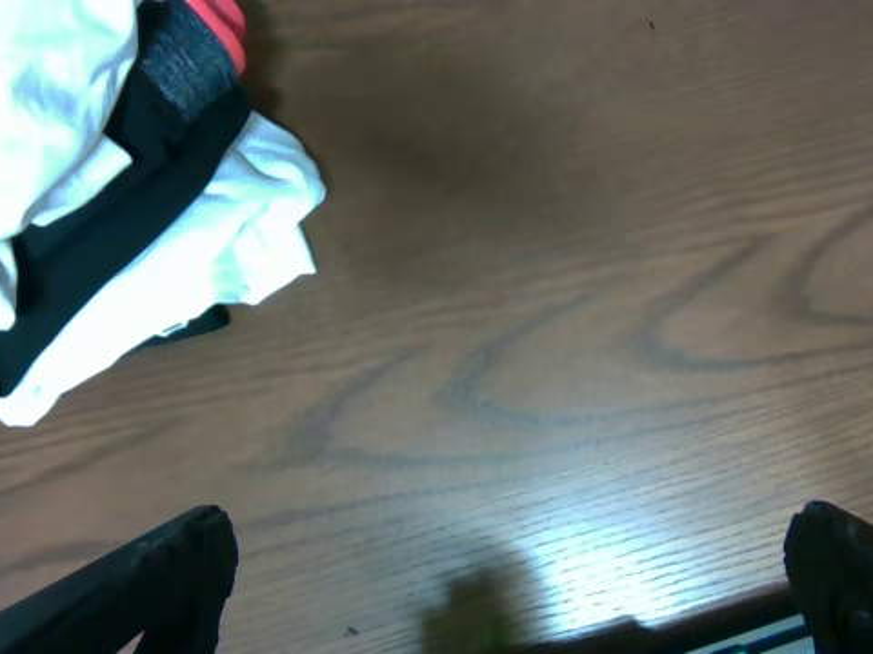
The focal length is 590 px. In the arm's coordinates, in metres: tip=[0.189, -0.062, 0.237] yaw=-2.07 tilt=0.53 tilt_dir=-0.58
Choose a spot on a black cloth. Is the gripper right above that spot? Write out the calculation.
Black cloth: pixel (79, 251)
Where the gripper would land: (492, 417)
Gap right in the picture ≈ -0.185 m
Gap up in the picture ≈ 0.078 m
Picture right, in the arm's axes = (cos(yaw), sin(yaw)) = (cos(-2.07), sin(-2.07)) = (-0.479, -0.878)
Picture up, in the arm's axes = (-sin(yaw), cos(yaw)) = (0.878, -0.479)
Move = gap right × picture right + gap up × picture up = -0.185 × (-0.479, -0.878) + 0.078 × (0.878, -0.479) = (0.157, 0.125) m
Target = tip + move = (0.189, -0.062) + (0.157, 0.125) = (0.346, 0.063) m
Length of the move = √(0.157² + 0.125²) = 0.201 m
Lined up (within 0.02 m)? 0.201 ≥ 0.02, so no
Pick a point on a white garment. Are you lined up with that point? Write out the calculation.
White garment: pixel (228, 255)
Where the gripper would land: (492, 417)
Gap right in the picture ≈ -0.140 m
Gap up in the picture ≈ 0.086 m
Picture right, in the arm's axes = (cos(yaw), sin(yaw)) = (cos(-2.07), sin(-2.07)) = (-0.479, -0.878)
Picture up, in the arm's axes = (-sin(yaw), cos(yaw)) = (0.878, -0.479)
Move = gap right × picture right + gap up × picture up = -0.140 × (-0.479, -0.878) + 0.086 × (0.878, -0.479) = (0.143, 0.082) m
Target = tip + move = (0.189, -0.062) + (0.143, 0.082) = (0.332, 0.020) m
Length of the move = √(0.143² + 0.082²) = 0.165 m
Lined up (within 0.02 m)? 0.165 ≥ 0.02, so no
